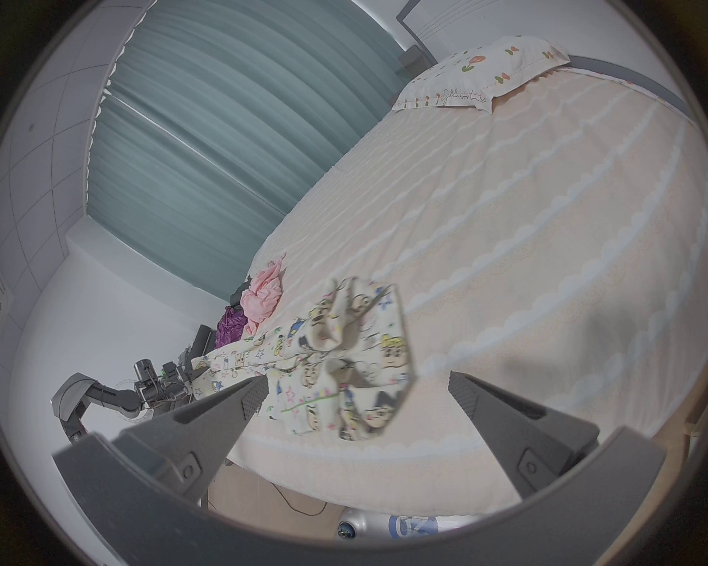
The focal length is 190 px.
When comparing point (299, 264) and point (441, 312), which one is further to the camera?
point (299, 264)

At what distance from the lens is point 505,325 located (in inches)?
5.42

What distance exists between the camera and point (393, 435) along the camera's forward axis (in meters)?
0.155

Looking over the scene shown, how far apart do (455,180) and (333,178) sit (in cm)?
78.6

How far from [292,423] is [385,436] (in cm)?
15.8

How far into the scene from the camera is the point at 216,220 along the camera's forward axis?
1.579 meters

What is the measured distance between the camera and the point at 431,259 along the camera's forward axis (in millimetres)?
233

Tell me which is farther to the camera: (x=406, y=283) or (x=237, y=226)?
(x=237, y=226)

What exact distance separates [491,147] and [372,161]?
1.463ft

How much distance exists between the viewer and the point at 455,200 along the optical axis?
245mm

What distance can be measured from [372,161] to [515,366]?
0.687 m

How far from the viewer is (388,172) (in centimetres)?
45.2

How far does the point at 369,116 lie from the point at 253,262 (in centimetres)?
147.3

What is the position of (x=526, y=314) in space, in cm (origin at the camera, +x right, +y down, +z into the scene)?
(14.7, 2.7, 12.7)

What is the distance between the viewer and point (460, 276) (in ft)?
0.636

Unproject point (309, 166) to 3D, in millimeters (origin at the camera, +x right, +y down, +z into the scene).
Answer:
(-355, -950, 1378)

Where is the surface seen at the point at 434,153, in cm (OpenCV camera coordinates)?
(17.4, -28.0, 34.2)

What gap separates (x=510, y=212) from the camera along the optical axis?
17.4cm

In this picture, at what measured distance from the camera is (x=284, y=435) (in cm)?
25.3

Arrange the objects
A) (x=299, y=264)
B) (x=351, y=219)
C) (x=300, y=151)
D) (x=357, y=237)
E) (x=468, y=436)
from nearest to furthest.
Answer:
(x=468, y=436), (x=357, y=237), (x=351, y=219), (x=299, y=264), (x=300, y=151)

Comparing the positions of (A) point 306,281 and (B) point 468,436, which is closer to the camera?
(B) point 468,436

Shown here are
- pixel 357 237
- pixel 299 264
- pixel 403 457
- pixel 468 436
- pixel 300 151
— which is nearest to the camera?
pixel 468 436

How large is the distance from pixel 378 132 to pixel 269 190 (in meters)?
1.094
